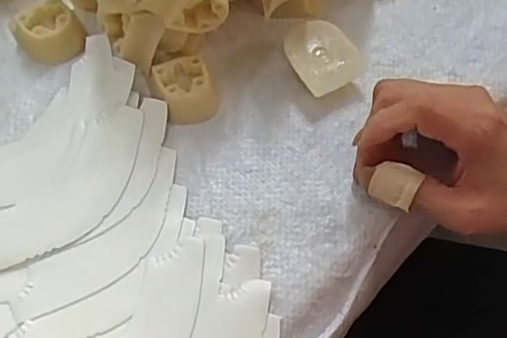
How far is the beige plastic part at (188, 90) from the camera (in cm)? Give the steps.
Edges: (174, 58), (196, 123)
True size ≈ 4.1 cm
Size in the image = √((196 − 174)² + (123 − 58)²) = 69 px
Focal length ≈ 570 px
Depth = focal length × true size ÷ size in the image = 570 × 4.1 ÷ 69 = 33.9 cm
